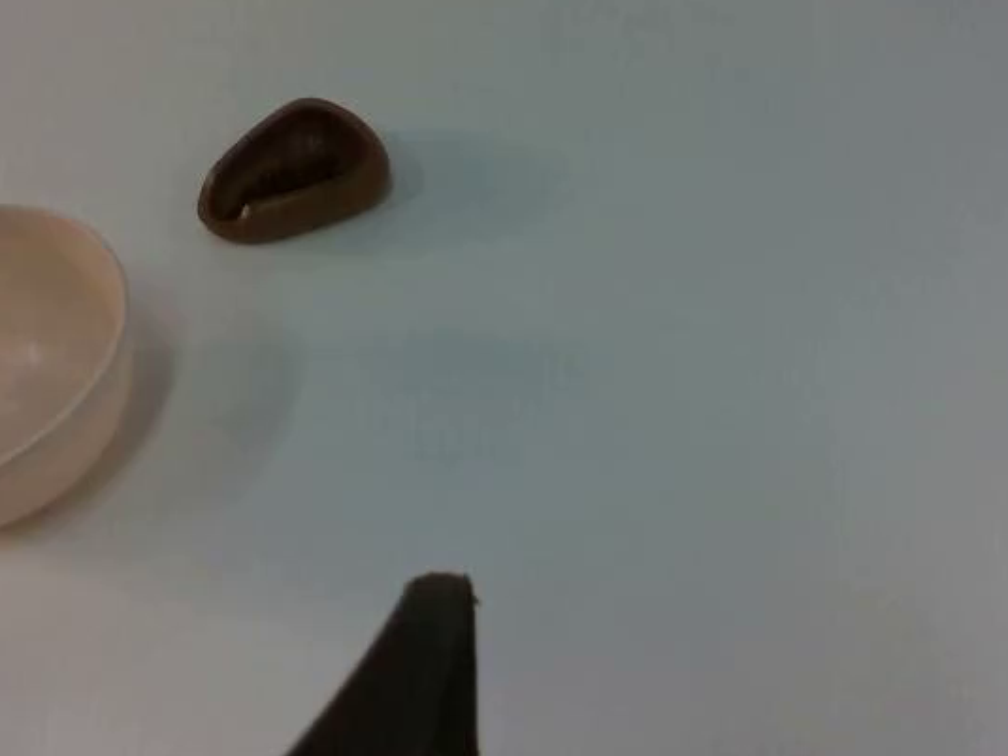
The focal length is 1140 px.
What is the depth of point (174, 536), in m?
0.453
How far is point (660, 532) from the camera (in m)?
0.441
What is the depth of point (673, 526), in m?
0.442
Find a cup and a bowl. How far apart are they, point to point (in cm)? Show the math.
Cup: at (294, 170), depth: about 55.6 cm
Bowl: at (6, 362), depth: about 51.5 cm
Difference across the image: about 15.1 cm
Depth difference = 55.6 - 51.5 = 4.1 cm
Total distance = sqrt(difference across the image^2 + depth difference^2) = sqrt(15.1^2 + 4.1^2) = 15.6 cm
